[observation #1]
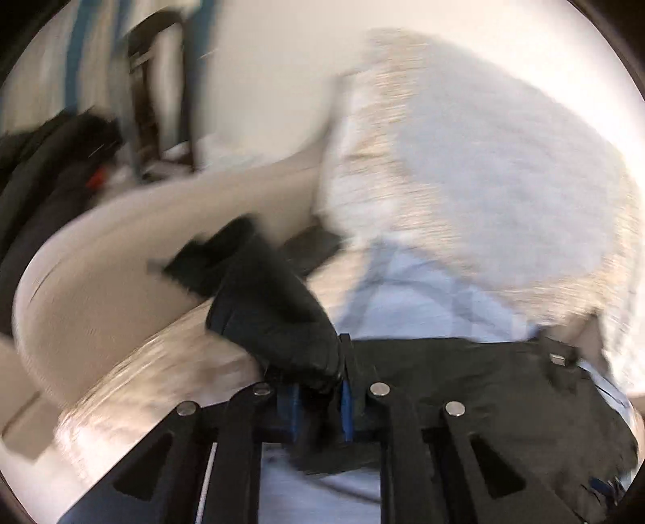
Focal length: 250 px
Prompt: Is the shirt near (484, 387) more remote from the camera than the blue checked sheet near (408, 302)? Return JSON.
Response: {"answer": false}

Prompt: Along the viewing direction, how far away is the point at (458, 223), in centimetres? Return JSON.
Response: {"answer_cm": 39.9}

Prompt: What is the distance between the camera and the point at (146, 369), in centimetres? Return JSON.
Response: {"answer_cm": 19.9}

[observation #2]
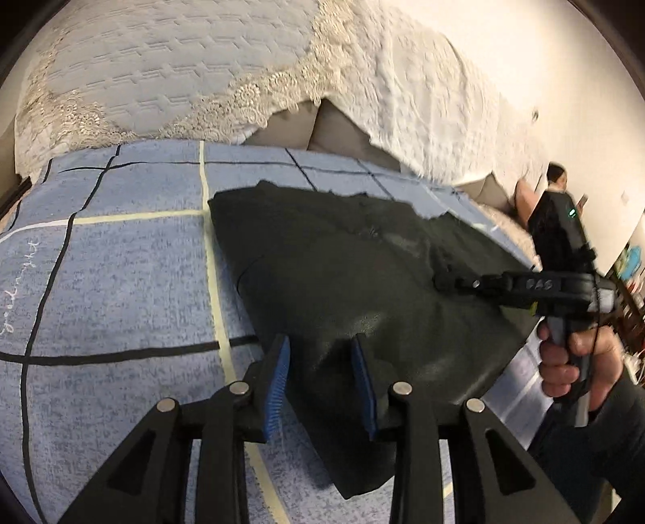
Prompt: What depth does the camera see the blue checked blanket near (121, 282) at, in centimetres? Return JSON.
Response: {"answer_cm": 14.8}

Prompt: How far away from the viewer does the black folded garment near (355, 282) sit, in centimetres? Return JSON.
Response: {"answer_cm": 15.9}

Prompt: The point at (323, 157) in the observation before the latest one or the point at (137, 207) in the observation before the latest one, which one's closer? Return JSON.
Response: {"answer": "point at (137, 207) in the observation before the latest one"}

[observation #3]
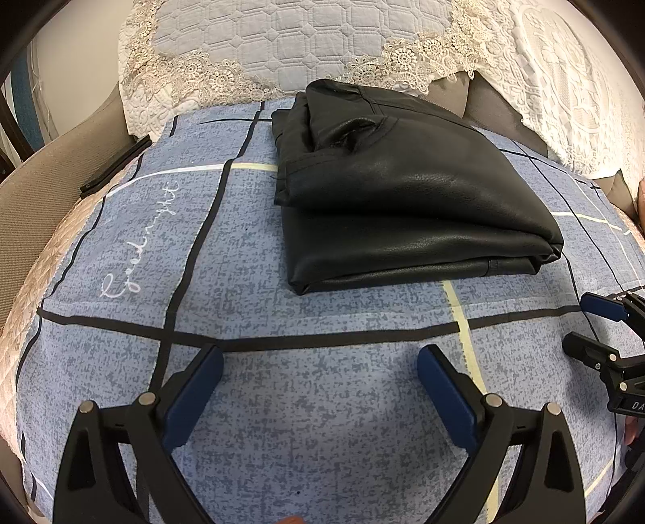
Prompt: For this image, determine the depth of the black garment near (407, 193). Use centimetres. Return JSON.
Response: {"answer_cm": 10.4}

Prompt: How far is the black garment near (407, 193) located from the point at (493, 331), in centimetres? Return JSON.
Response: {"answer_cm": 9.3}

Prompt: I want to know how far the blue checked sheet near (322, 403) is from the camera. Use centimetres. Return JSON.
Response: {"answer_cm": 9.4}

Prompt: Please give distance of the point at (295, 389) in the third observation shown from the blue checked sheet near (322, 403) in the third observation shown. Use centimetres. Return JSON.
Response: {"answer_cm": 1.3}

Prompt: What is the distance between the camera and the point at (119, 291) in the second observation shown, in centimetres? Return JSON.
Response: {"answer_cm": 14.2}

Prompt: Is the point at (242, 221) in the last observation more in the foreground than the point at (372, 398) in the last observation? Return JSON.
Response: {"answer": false}

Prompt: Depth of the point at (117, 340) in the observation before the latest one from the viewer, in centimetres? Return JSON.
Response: {"answer_cm": 11.8}

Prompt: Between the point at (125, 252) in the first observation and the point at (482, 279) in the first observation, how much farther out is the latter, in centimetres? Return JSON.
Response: {"answer_cm": 22.5}

